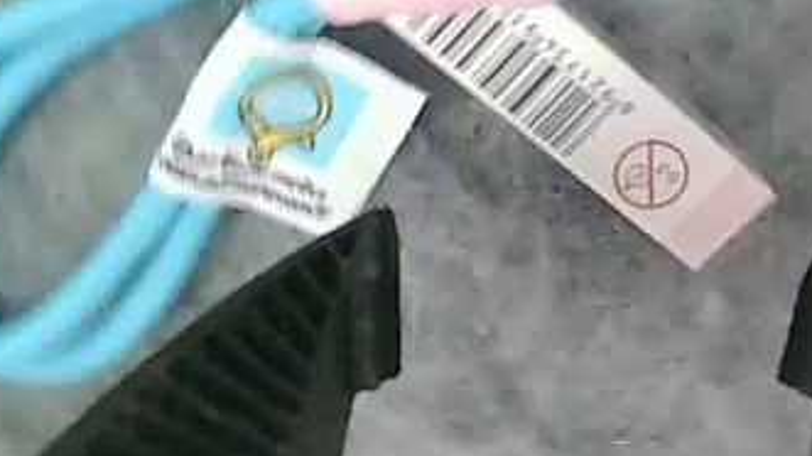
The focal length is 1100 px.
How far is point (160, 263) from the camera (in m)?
0.16
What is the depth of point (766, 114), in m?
0.16
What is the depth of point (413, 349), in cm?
16.9
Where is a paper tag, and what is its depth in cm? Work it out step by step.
Position in the image: (585, 131)
Opposite edges: (546, 153), (622, 60)
Size in the image = √((622 - 546)² + (153 - 60)²) = 120 px
True size ≈ 1.6 cm
Depth = focal length · true size / size in the image = 1100 · 1.6 / 120 = 14.7 cm
